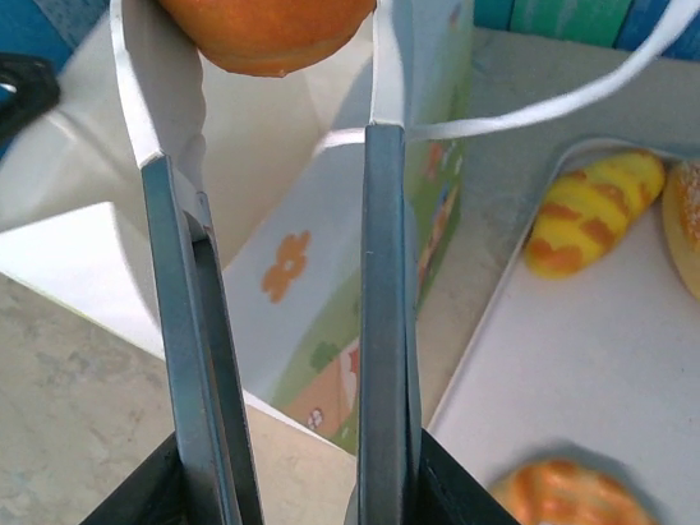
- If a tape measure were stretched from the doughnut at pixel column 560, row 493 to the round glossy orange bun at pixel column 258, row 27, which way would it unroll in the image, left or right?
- Left.
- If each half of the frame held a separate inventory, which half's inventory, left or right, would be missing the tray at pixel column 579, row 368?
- Left.
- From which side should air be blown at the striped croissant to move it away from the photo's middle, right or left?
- Left.
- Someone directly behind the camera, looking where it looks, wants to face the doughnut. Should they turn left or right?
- Right.
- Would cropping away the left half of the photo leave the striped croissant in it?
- Yes.
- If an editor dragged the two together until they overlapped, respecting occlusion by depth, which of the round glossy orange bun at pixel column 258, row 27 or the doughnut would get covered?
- The doughnut.
